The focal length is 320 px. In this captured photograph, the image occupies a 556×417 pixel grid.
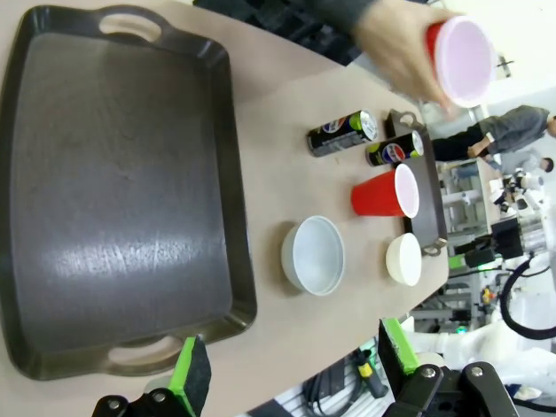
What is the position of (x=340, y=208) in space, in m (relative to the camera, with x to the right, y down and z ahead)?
(0.114, 0.000, 0.577)

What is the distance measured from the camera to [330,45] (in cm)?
60.8

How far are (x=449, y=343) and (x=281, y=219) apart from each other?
0.711m

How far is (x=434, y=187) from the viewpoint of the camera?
95.2cm

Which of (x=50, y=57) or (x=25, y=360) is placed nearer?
(x=25, y=360)

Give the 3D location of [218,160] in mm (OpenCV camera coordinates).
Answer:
(-76, -61, 402)

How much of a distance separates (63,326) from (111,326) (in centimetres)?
5.1

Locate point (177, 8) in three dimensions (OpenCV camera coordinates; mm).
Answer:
(-145, -291, 388)

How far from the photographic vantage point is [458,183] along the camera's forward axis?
262.0 centimetres

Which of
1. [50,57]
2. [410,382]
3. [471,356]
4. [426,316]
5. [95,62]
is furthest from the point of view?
[426,316]

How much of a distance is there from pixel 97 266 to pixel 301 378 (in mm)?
335

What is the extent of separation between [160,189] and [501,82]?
4850mm

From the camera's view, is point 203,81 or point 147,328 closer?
point 147,328

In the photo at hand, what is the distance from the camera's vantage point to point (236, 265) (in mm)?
389

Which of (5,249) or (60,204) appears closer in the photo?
(5,249)

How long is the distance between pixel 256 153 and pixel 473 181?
105.43 inches

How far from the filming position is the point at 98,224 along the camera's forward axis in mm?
288

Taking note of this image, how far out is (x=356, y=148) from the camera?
65.3cm

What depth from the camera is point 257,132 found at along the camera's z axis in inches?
18.19

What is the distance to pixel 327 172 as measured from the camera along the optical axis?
1.862 ft

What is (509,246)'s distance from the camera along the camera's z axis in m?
0.534

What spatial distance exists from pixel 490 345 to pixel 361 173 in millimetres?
610

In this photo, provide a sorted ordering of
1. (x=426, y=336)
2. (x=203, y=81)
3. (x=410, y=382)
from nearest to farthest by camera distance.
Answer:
(x=410, y=382), (x=203, y=81), (x=426, y=336)
